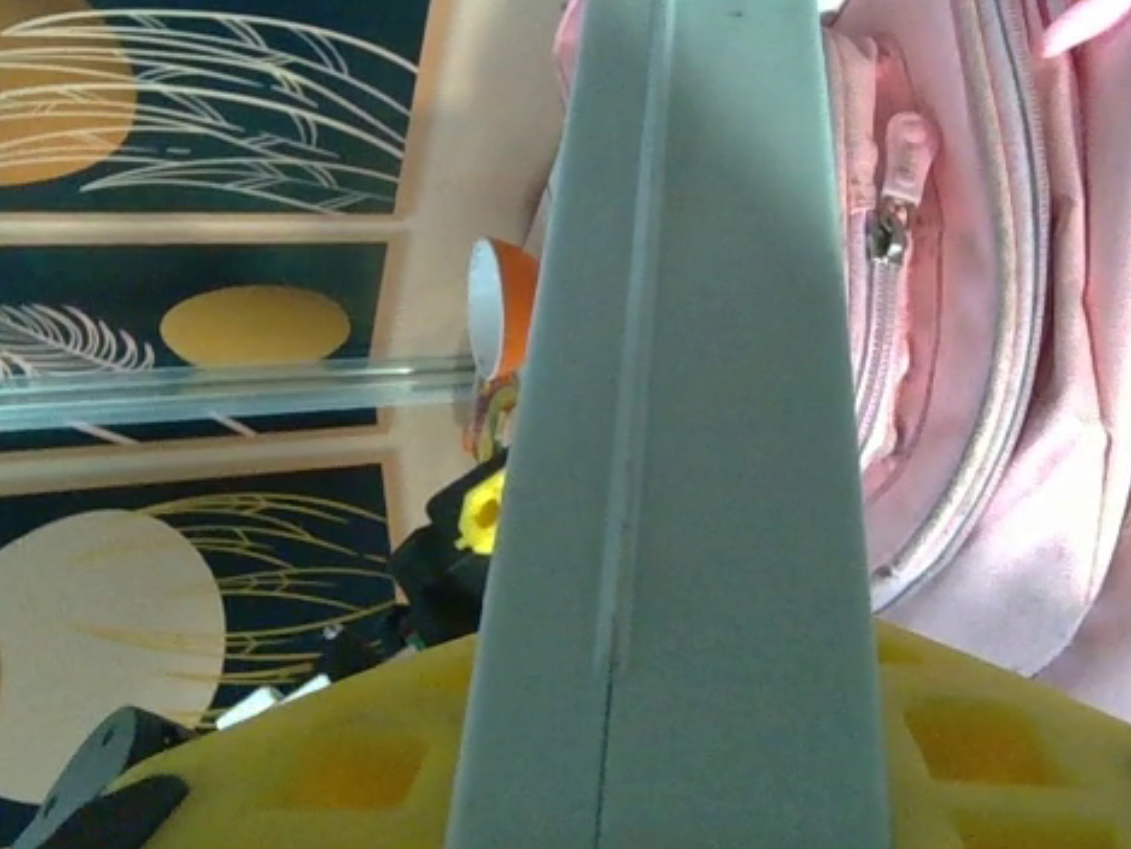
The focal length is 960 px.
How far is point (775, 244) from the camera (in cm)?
8.0
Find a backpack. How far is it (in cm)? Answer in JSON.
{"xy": [1122, 300], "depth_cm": 21.7}
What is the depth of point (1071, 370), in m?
0.22
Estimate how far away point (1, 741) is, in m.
0.81
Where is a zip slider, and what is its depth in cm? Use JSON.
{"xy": [907, 136], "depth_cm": 25.2}
